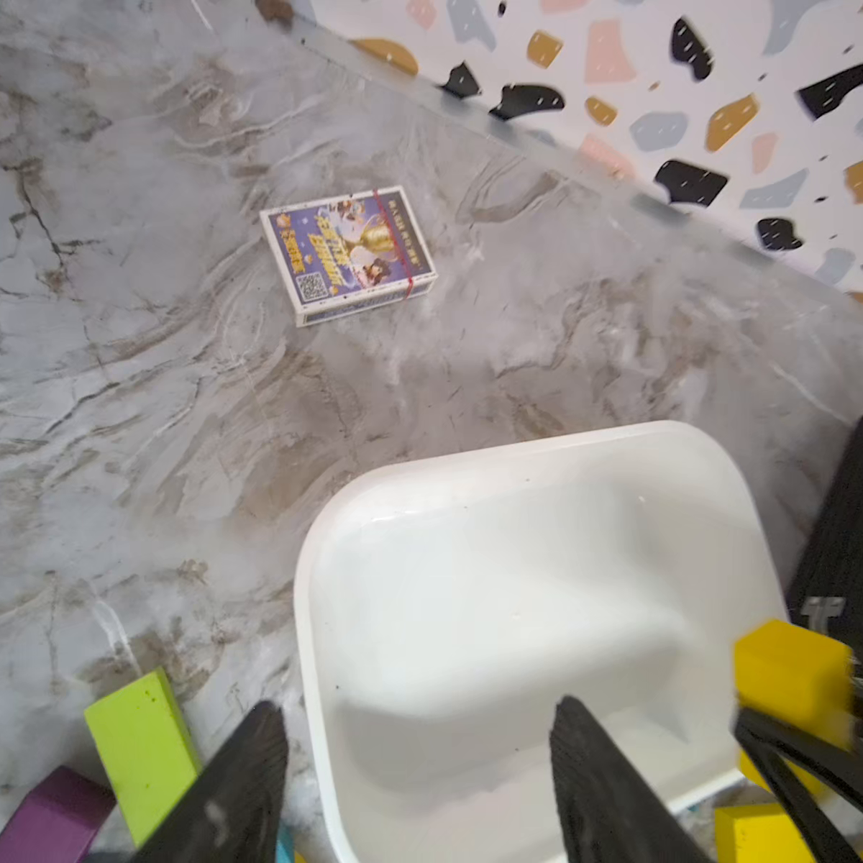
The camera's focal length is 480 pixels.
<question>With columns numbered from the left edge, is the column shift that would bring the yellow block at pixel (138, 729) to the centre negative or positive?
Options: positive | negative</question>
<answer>positive</answer>
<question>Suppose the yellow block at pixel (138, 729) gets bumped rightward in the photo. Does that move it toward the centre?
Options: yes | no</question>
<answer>yes</answer>
